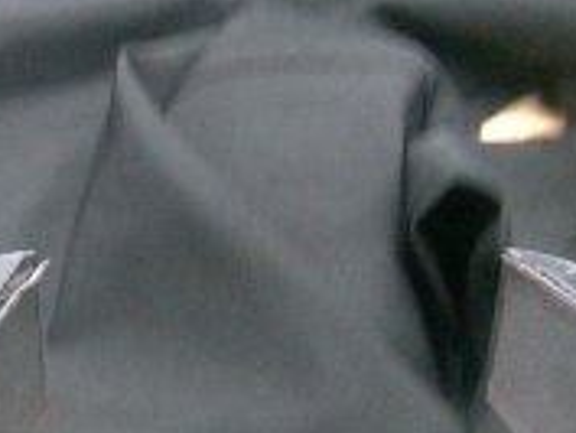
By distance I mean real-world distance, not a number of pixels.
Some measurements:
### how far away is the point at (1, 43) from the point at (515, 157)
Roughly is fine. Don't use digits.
Eight inches

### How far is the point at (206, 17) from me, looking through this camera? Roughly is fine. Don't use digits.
Twelve inches

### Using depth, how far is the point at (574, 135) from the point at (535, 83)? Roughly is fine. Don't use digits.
One inch

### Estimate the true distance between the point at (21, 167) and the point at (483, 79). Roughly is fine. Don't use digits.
Seven inches

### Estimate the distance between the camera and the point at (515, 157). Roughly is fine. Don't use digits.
Eleven inches

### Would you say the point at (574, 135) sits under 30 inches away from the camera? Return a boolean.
True

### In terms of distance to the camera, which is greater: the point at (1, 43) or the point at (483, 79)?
The point at (483, 79)

